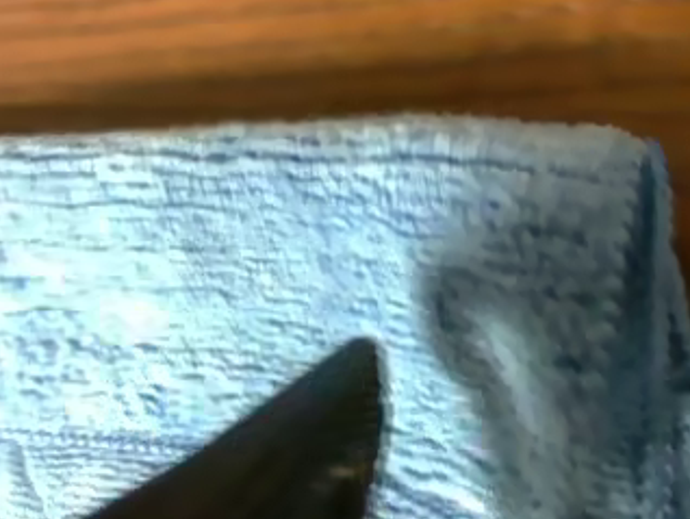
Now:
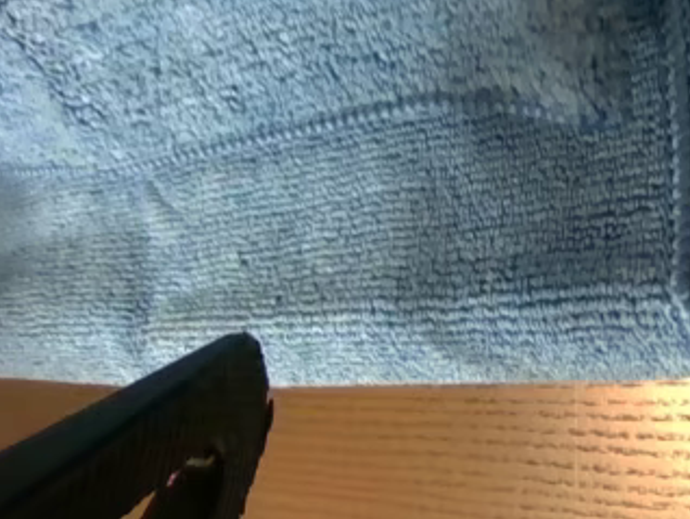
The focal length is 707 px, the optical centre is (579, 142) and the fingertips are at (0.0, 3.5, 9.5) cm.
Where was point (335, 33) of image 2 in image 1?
[289, 373]
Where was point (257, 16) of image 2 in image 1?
[209, 331]
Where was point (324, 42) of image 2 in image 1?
[274, 378]
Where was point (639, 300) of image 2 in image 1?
out of view
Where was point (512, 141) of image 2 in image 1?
out of view
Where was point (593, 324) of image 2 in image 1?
out of view
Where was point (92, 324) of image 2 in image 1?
out of view
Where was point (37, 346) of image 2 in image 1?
out of view
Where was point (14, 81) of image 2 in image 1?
out of view
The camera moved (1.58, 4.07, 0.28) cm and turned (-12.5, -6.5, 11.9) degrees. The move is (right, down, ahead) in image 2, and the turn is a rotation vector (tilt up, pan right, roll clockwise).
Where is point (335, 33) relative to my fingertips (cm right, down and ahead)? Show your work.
Match in image 1: (289, 373)
Lens distortion: small
Without the rotation = (289, 373) rotated by (12.5, 6.5, -11.9) degrees = (424, 249)
Disparity in y = 249 - 33 = 216 px
Pixels from centre = 249 - 142 = 107 px
Depth = (focal length * move down - pixels from centre * move ahead) / disparity = (707 * 4.07 - 107 * 0.28) / 216 = (2877.49 - 29.96) / 216 = 2847.53 / 216 = 13.2 cm
Right of the camera = (x - centre x) * depth / focal length = (335 - 579) * 13.2 / 707 = -4.6 cm
Down from the camera = (y - centre y) * depth / focal length = (33 - 142) * 13.2 / 707 = -2.0 cm
Offset = (right, down, depth) - fingertips = (-4.6, -2.0, 13.2) - (0.0, 3.5, 9.5) = (-4.6, -5.5, 3.7) cm
Between the fingers? no
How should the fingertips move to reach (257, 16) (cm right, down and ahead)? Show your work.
Match in image 1: (209, 331)
Lens distortion: small
Without the rotation = (209, 331) rotated by (12.5, 6.5, -11.9) degrees = (345, 226)
Disparity in y = 226 - 16 = 210 px
Pixels from centre = 226 - 142 = 84 px
Depth = (focal length * move down - pixels from centre * move ahead) / disparity = (707 * 4.07 - 84 * 0.28) / 210 = (2877.49 - 23.52) / 210 = 2853.97 / 210 = 13.6 cm
Right of the camera = (x - centre x) * depth / focal length = (257 - 579) * 13.6 / 707 = -6.2 cm
Down from the camera = (y - centre y) * depth / focal length = (16 - 142) * 13.6 / 707 = -2.4 cm
Offset = (right, down, depth) - fingertips = (-6.2, -2.4, 13.6) - (0.0, 3.5, 9.5) = (-6.2, -5.9, 4.1) cm
Between the fingers? no
